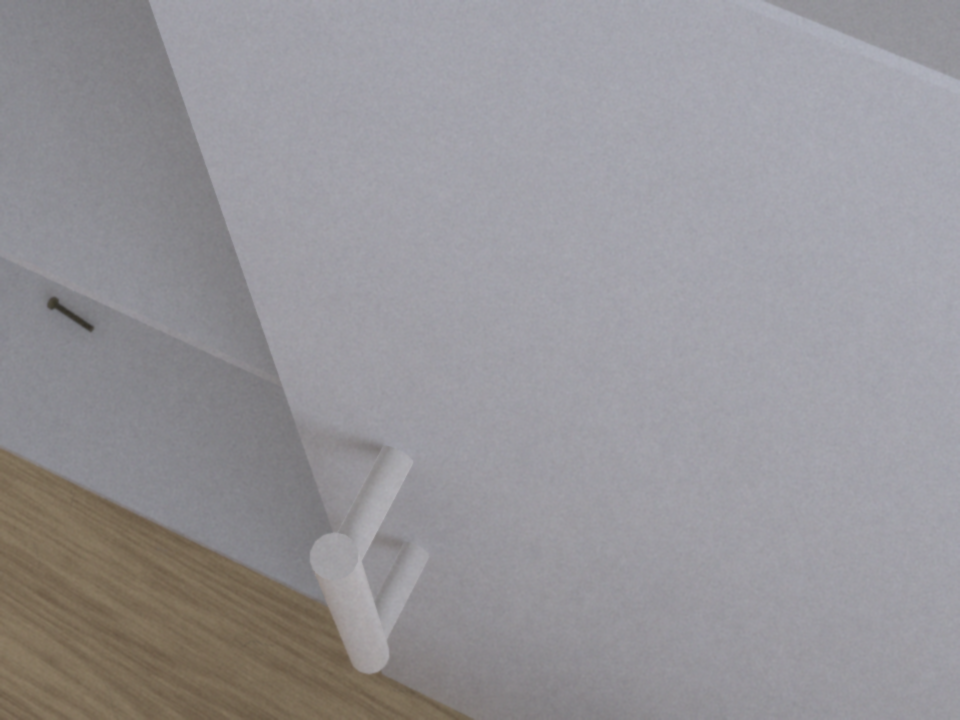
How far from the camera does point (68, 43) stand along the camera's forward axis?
1.721 feet

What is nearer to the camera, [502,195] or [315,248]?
[502,195]

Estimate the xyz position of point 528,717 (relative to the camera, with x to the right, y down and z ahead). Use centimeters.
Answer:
(1.7, 12.8, 67.6)

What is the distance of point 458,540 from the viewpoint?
1.599ft

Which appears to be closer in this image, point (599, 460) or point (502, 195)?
point (502, 195)

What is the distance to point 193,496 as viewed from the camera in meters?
0.768

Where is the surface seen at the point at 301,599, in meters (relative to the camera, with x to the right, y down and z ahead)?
(-0.072, 0.096, 0.759)

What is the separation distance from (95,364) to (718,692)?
1.224 feet

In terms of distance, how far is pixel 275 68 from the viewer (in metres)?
0.279

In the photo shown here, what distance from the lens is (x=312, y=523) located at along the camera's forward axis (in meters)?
0.763

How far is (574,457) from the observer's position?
37.9 cm

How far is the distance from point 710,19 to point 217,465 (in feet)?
1.908

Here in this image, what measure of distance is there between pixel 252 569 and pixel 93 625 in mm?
67

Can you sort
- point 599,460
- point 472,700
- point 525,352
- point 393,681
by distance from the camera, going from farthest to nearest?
point 393,681 > point 472,700 > point 599,460 > point 525,352

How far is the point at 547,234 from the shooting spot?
0.286m

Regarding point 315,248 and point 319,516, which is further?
point 319,516

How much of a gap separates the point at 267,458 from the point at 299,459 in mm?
13

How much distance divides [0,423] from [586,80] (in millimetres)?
585

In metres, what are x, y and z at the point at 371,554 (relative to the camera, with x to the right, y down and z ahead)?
(-0.032, 0.057, 0.553)

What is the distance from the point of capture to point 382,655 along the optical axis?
0.506 metres

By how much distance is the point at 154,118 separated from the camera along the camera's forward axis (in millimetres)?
516

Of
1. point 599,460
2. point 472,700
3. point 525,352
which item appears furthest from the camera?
point 472,700

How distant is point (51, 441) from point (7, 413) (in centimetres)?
2.3
